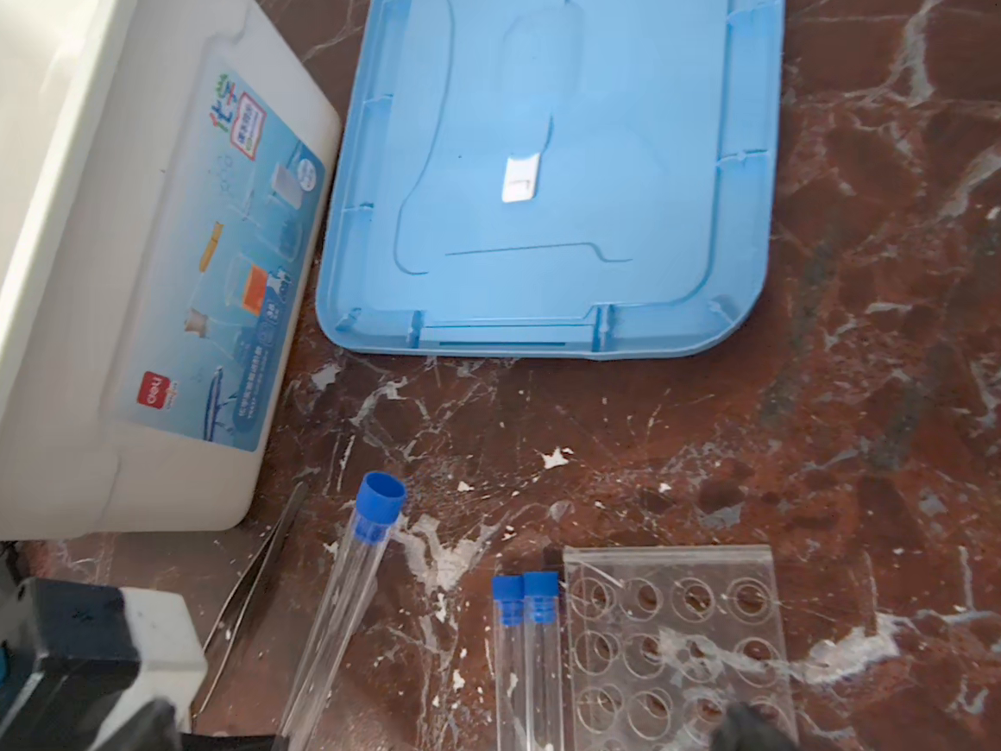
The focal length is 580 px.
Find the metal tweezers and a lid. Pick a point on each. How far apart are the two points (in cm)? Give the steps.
Metal tweezers: pixel (221, 640), depth: about 35.8 cm
Lid: pixel (555, 183), depth: about 31.6 cm
Gap in the image plane: about 31.6 cm
Depth gap = 35.8 - 31.6 = 4.2 cm
Total distance = sqrt(gap in the image plane^2 + depth gap^2) = sqrt(31.6^2 + 4.2^2) = 31.9 cm
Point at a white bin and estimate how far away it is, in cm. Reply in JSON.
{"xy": [31, 366], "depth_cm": 23.4}
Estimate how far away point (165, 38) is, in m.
0.272
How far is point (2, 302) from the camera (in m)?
0.224
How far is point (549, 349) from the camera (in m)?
0.291
